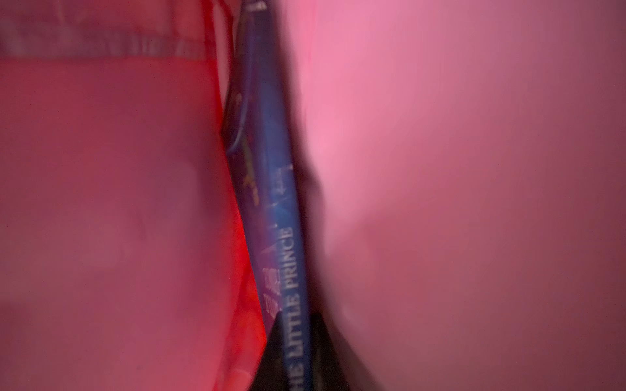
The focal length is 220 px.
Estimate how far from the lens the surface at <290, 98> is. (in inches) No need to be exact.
3in, roughly.
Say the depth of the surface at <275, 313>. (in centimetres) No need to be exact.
That's 8cm.
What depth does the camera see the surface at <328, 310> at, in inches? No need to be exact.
Estimated at 4in.
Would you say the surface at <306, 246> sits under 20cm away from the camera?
yes
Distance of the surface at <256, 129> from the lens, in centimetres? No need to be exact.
Roughly 8cm from the viewpoint.
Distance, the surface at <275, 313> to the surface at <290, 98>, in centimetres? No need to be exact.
Looks like 8cm.
